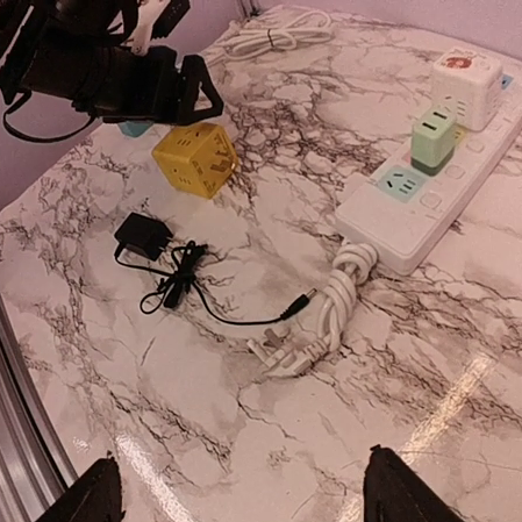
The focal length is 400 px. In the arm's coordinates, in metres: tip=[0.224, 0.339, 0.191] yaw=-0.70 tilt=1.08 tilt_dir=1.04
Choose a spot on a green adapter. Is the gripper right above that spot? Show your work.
Green adapter: at (433, 138)
Where the gripper would land: (320, 498)
Offset right in the picture ~ 0.132 m
Offset up in the picture ~ 0.230 m
Picture right, in the arm's axes = (cos(yaw), sin(yaw)) = (cos(-0.70), sin(-0.70)) = (0.765, -0.644)
Picture up, in the arm's axes = (-sin(yaw), cos(yaw)) = (0.644, 0.765)
Move = offset right * picture right + offset up * picture up = 0.132 * (0.765, -0.644) + 0.230 * (0.644, 0.765) = (0.249, 0.091) m
Goal = tip + move = (0.224, 0.339) + (0.249, 0.091) = (0.473, 0.430) m
Distance to move = sqrt(0.249**2 + 0.091**2) = 0.265 m
Lined up (within 0.02 m)? 0.265 >= 0.02, so no
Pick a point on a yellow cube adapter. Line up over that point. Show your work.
Yellow cube adapter: at (198, 157)
Where the gripper would land: (320, 498)
Offset right in the picture ~ -0.075 m
Offset up in the picture ~ 0.303 m
Picture right, in the arm's axes = (cos(yaw), sin(yaw)) = (cos(-0.70), sin(-0.70)) = (0.765, -0.644)
Picture up, in the arm's axes = (-sin(yaw), cos(yaw)) = (0.644, 0.765)
Move = offset right * picture right + offset up * picture up = -0.075 * (0.765, -0.644) + 0.303 * (0.644, 0.765) = (0.138, 0.280) m
Goal = tip + move = (0.224, 0.339) + (0.138, 0.280) = (0.362, 0.619) m
Distance to move = sqrt(0.138**2 + 0.280**2) = 0.312 m
Lined up to begin with (within 0.02 m)? 0.312 >= 0.02, so no
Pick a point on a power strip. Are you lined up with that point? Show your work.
Power strip: at (399, 214)
Where the gripper would land: (320, 498)
Offset right in the picture ~ 0.092 m
Offset up in the picture ~ 0.198 m
Picture right, in the arm's axes = (cos(yaw), sin(yaw)) = (cos(-0.70), sin(-0.70)) = (0.765, -0.644)
Picture up, in the arm's axes = (-sin(yaw), cos(yaw)) = (0.644, 0.765)
Move = offset right * picture right + offset up * picture up = 0.092 * (0.765, -0.644) + 0.198 * (0.644, 0.765) = (0.198, 0.092) m
Goal = tip + move = (0.224, 0.339) + (0.198, 0.092) = (0.422, 0.431) m
Distance to move = sqrt(0.198**2 + 0.092**2) = 0.218 m
Lined up (within 0.02 m)? 0.218 >= 0.02, so no
